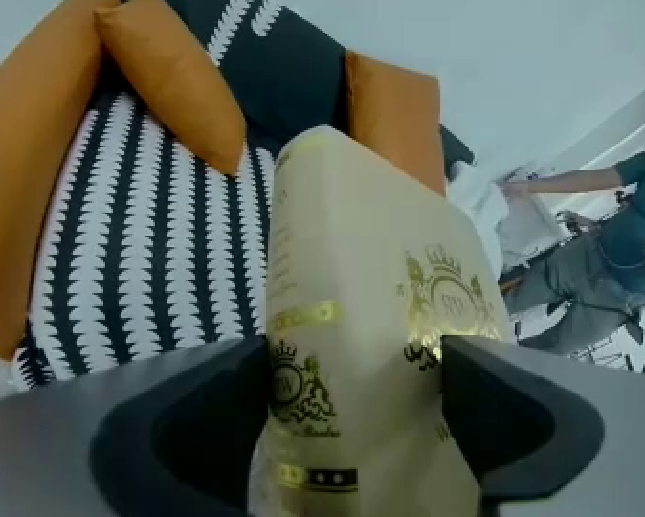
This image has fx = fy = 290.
In camera coordinates, the spot at x=422, y=169 has a depth of 29.9in.
The camera is separated from the spot at x=100, y=337 by 13.5in.
Along the camera's viewing axis, the spot at x=169, y=196 is 18.1in out.
Of the spot at x=362, y=318 and the spot at x=121, y=67, the one sitting further away is the spot at x=121, y=67.
The spot at x=456, y=429 has a depth from the camera of 3.4in.
